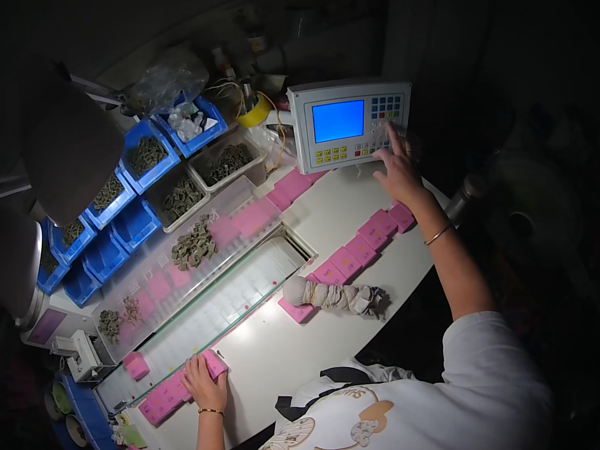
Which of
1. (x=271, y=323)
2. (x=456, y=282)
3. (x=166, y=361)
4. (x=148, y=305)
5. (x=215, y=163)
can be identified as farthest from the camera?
(x=271, y=323)

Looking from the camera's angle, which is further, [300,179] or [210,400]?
[300,179]

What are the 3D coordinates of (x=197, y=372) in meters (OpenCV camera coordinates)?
(-0.235, 0.346, 0.468)

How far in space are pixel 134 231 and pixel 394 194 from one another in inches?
26.42

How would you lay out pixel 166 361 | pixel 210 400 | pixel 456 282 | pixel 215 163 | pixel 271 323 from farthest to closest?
pixel 271 323, pixel 215 163, pixel 166 361, pixel 210 400, pixel 456 282

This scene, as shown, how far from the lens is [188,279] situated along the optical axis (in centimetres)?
61.9

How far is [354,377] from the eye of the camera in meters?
0.369

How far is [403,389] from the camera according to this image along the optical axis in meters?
0.203

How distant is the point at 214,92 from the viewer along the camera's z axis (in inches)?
25.23

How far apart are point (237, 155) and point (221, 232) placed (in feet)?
0.795

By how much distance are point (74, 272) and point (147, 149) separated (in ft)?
1.564

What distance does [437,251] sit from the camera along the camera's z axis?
362mm

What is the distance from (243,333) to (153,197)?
0.685 meters

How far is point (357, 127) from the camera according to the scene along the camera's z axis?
46.8 cm

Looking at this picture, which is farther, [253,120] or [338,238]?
[338,238]

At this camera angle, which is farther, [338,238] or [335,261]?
[338,238]

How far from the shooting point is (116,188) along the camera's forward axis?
0.456 m

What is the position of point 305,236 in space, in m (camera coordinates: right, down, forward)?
(0.016, 0.032, 0.689)

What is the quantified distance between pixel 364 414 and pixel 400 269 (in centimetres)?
47.6

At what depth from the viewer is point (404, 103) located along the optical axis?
0.444 m

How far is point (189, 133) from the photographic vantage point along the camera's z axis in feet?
1.631

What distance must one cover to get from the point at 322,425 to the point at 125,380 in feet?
2.234

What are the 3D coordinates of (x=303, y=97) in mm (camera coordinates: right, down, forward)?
(9, -227, 400)
